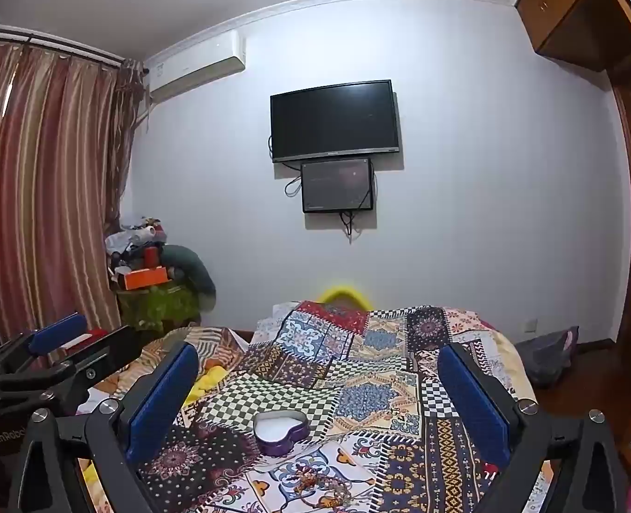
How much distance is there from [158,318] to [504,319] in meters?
2.088

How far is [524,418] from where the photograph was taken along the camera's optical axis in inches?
2.37

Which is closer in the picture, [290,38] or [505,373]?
[505,373]

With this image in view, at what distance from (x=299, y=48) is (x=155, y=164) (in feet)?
4.456

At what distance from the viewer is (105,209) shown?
1723mm

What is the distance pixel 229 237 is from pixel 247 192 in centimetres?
31.5

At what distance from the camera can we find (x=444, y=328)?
82.3 centimetres

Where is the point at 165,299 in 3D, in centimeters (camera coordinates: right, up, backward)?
(-92.7, -26.1, -159.2)

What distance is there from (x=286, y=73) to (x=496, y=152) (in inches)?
52.98

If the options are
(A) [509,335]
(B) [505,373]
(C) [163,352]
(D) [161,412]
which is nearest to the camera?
(D) [161,412]

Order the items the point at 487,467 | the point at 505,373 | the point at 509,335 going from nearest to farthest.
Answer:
1. the point at 487,467
2. the point at 505,373
3. the point at 509,335

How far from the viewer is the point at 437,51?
4.212ft

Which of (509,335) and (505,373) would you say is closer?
(505,373)

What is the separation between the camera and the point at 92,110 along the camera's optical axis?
4.752ft

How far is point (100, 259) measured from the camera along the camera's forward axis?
1.540 metres

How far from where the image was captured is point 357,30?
138.5 centimetres

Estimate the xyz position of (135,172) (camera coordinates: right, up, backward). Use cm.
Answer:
(-149.3, 71.3, -197.0)

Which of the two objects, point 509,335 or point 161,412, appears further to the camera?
point 509,335

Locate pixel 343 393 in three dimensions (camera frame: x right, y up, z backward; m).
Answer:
(0.058, -0.282, -0.544)

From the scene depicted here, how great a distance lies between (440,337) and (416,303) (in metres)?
0.781

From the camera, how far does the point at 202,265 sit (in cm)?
177.6

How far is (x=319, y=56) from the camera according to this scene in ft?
4.854

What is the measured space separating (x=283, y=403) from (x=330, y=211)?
117.3 cm
